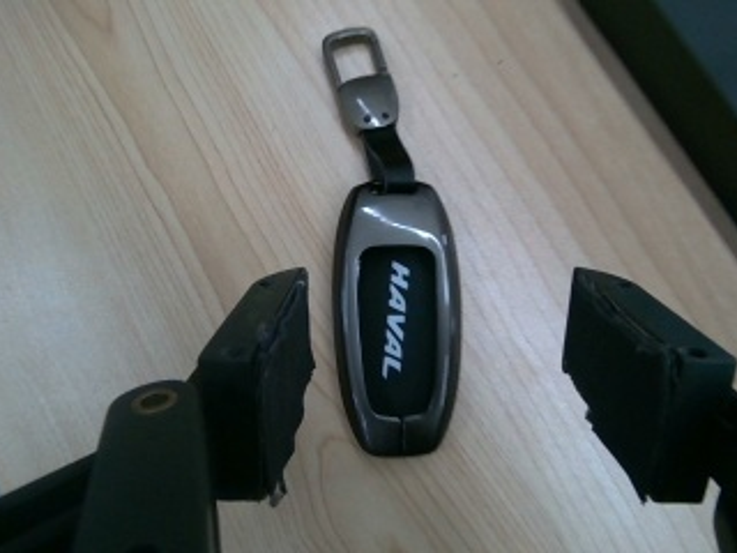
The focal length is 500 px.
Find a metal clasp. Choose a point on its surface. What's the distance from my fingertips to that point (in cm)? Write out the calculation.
Where the fingertips would meet: at (434, 305), depth ≈ 11.2 cm
Metal clasp: at (367, 93), depth ≈ 18.1 cm
Forward = object depth - fingertip depth = 18.1 - 11.2 = 6.9 cm
Right of the fingertips ≈ -1.9 cm
Down from the fingertips ≈ -7.3 cm
Distance = √(forward² + right² + down²) = √(6.9² + (-1.9)² + (-7.3)²) = 10.2 cm
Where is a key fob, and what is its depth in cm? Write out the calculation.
Pixel: (397, 284)
Edge pixels: (397, 194), (397, 455)
Span in pixels = 455 - 194 = 261 px
Physical span ≈ 8.3 cm
Depth = focal length × physical span / span in pixels = 500 × 8.3 / 261 = 15.9 cm
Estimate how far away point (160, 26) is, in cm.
19.0
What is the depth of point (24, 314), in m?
0.171
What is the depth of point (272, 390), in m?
0.075
